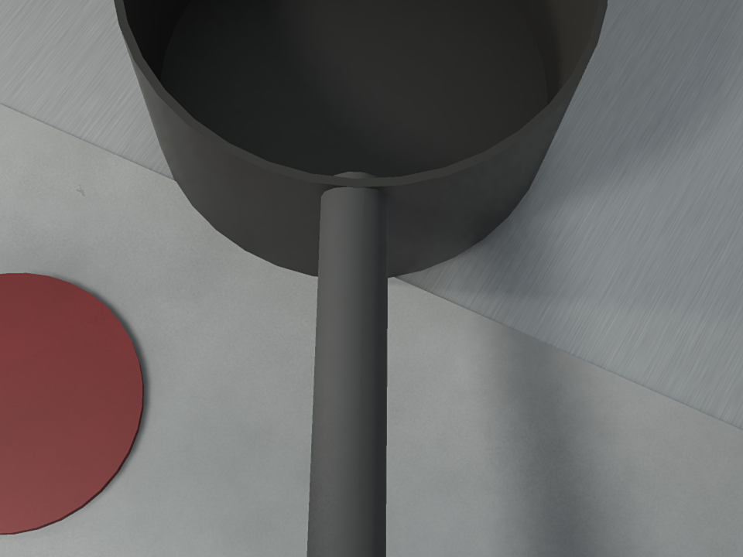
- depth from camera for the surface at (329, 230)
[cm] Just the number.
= 39.1
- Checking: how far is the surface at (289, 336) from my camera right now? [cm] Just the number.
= 47.7
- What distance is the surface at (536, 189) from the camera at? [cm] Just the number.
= 50.3
